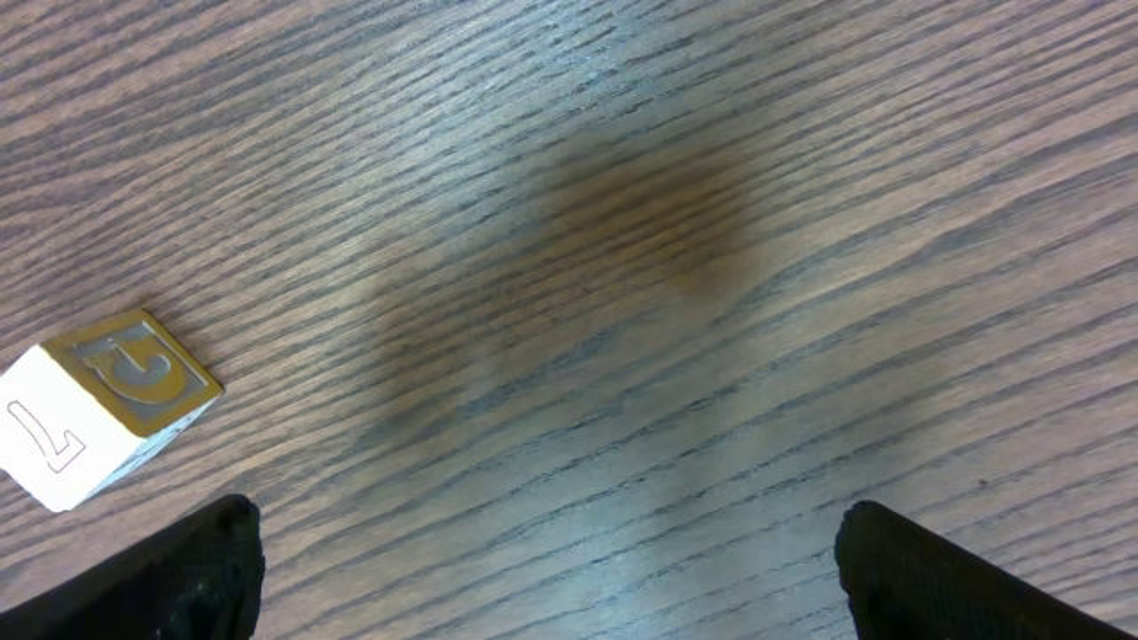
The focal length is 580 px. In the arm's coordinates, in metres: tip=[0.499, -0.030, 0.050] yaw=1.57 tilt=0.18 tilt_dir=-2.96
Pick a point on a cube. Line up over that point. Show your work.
Cube: at (104, 392)
Going straight down, the gripper lands at: (572, 392)
Offset right in the image ≈ -0.109 m
Offset up in the image ≈ 0.008 m
Image right, in the arm's axes = (cos(yaw), sin(yaw)) = (cos(1.57), sin(1.57)) = (0.001, 1.000)
Image up, in the arm's axes = (-sin(yaw), cos(yaw)) = (-1.000, 0.001)
Move = offset right · image right + offset up · image up = -0.109 · (0.001, 1.000) + 0.008 · (-1.000, 0.001) = (-0.008, -0.109) m
New position = tip + move = (0.499, -0.030) + (-0.008, -0.109) = (0.491, -0.139) m
Distance to move = √((-0.008)² + (-0.109)²) = 0.109 m
Lined up before moving (within 0.02 m)? 0.109 ≥ 0.02, so no
